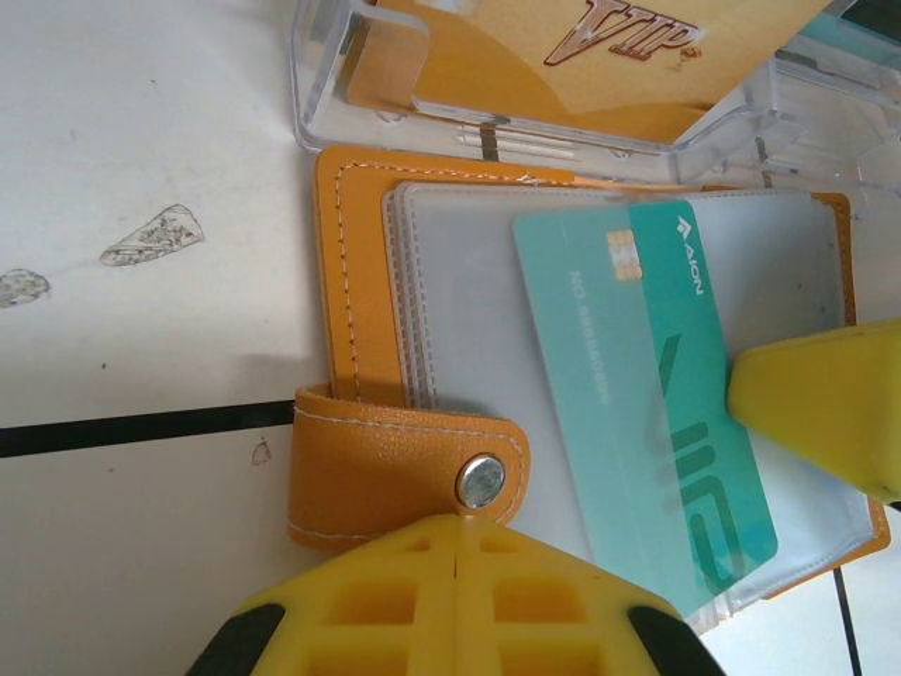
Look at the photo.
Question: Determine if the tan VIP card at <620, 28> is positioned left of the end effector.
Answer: No.

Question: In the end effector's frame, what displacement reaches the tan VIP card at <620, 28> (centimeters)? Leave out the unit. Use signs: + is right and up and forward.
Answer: (3.0, 7.9, 4.7)

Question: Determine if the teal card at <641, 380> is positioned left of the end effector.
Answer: No.

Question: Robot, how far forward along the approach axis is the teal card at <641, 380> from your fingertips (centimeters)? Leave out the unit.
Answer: 3.2

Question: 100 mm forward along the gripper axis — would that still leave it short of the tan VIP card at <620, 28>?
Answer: No.

